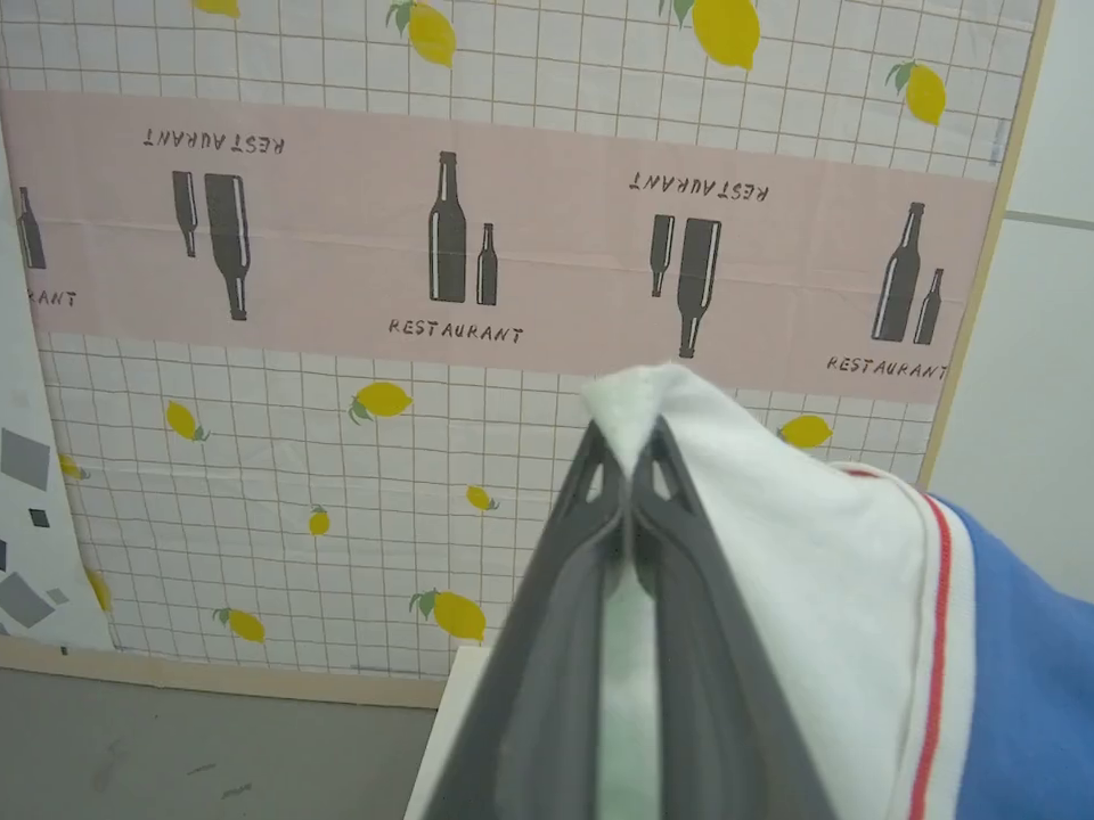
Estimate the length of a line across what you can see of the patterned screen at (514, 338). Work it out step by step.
Physical size ≈ 123.1 cm
Edges: (40, 338), (953, 338)
Apparent size = 953 - 40 = 913 px
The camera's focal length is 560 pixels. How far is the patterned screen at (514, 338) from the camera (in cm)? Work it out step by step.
Distance = focal length · physical size / apparent size = 560 · 123.1 / 913 = 75.5 cm
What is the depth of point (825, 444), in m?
0.80
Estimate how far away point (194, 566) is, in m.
0.82
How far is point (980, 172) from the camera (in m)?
0.70
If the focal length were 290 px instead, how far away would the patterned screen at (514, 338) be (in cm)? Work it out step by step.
Distance = focal length · physical size / apparent size = 290 · 123.1 / 913 = 39.1 cm
